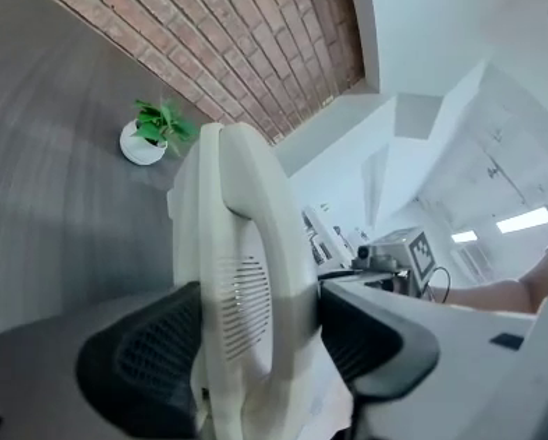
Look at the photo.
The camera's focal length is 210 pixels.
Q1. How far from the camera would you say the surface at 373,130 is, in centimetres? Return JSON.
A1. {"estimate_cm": 95.5}

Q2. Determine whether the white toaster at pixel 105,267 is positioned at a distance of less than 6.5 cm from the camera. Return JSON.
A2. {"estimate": null}

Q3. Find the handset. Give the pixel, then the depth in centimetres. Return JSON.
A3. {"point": [289, 282], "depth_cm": 8.8}

